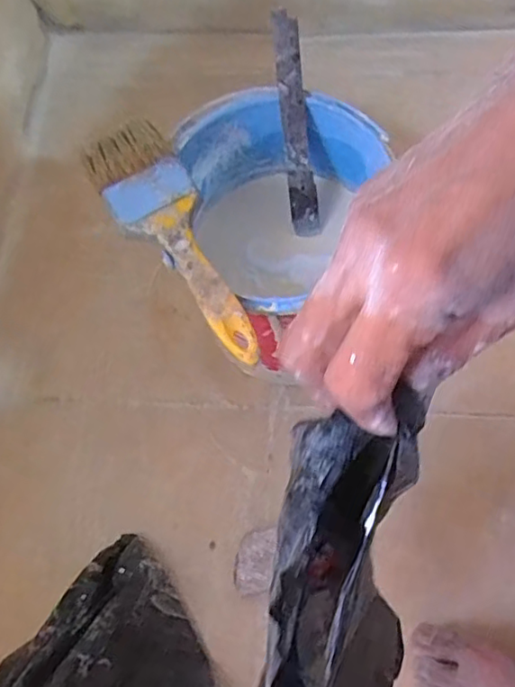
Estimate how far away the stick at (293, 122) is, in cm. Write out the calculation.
Edge pixels: (281, 9), (307, 236)
Real span across the view ~ 18.2 cm
Span in the image = sqrt((307 - 281)**2 + (236 - 9)**2) = 228 px
Focal length ~ 610 px
Depth = focal length * real span / span in the image = 610 * 18.2 / 228 = 48.7 cm
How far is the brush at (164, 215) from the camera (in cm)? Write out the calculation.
Edge pixels: (110, 131), (258, 363)
Real span across the view ~ 19.1 cm
Span in the image = sqrt((258 - 110)**2 + (363 - 131)**2) = 275 px
Depth = focal length * real span / span in the image = 610 * 19.1 / 275 = 42.4 cm
